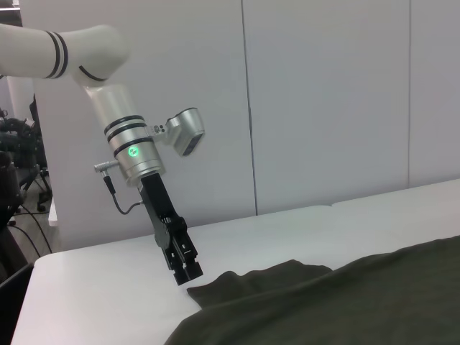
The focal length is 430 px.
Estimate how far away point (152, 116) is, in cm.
84.7
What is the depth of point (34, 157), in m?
1.74
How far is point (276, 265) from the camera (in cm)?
67.5
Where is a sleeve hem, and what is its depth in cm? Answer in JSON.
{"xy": [209, 287], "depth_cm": 61.8}
